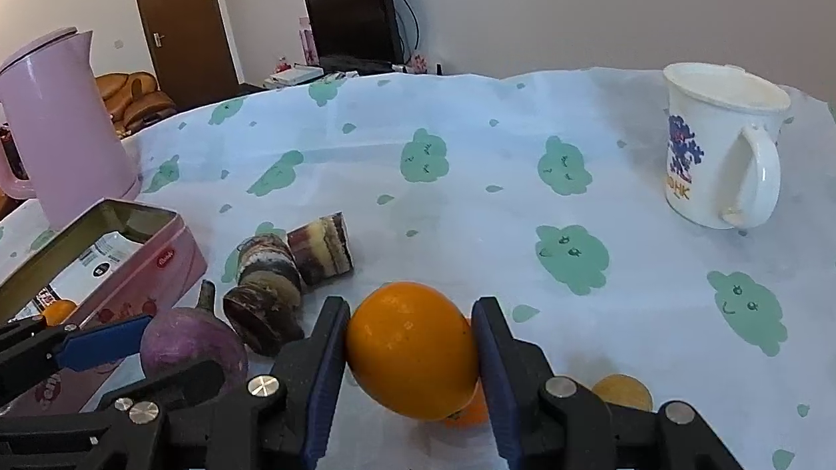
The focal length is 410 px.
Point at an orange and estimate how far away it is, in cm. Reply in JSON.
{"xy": [410, 357], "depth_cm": 9.8}
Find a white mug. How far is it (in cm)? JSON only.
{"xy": [717, 151], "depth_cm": 20.0}
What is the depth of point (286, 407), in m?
0.072
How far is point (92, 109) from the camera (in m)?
0.354
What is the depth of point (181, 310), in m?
0.157
